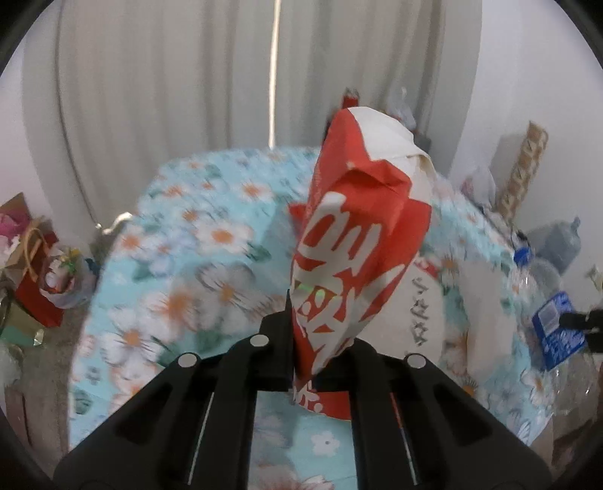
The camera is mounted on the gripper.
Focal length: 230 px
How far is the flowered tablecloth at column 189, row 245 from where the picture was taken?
It's roughly 22.9 cm from the lens.
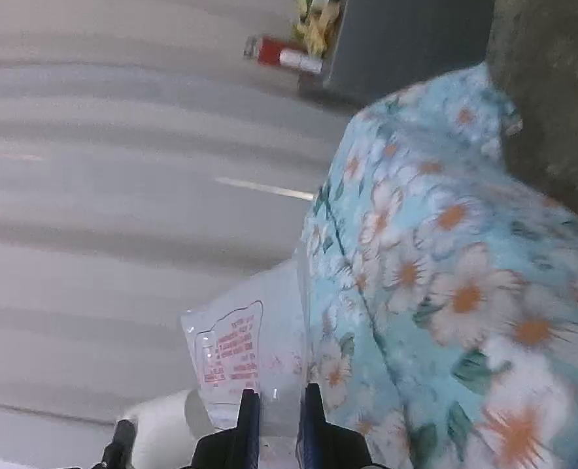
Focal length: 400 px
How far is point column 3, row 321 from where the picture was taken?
It's roughly 116.2 cm from the lens.
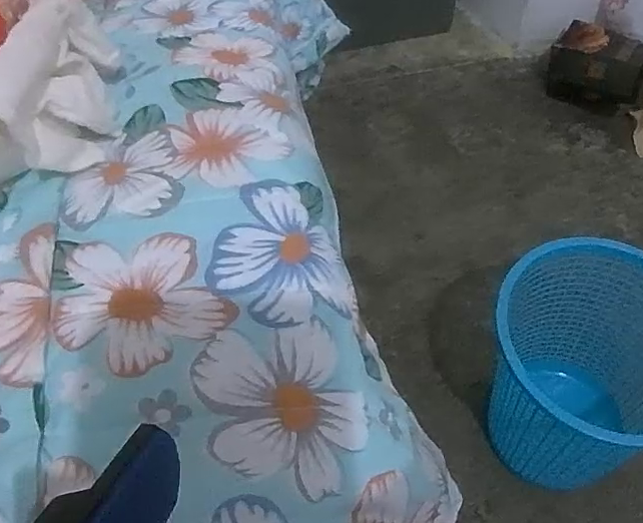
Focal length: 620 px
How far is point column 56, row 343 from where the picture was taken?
It's roughly 21.7 cm from the lens.
